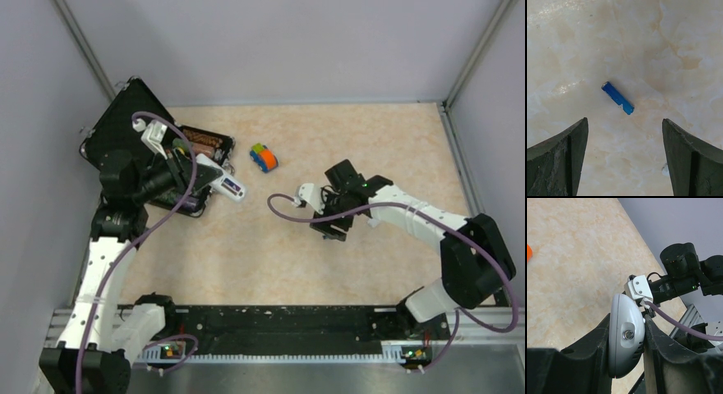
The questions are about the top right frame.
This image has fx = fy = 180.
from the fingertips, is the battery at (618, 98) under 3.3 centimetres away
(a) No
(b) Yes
(a) No
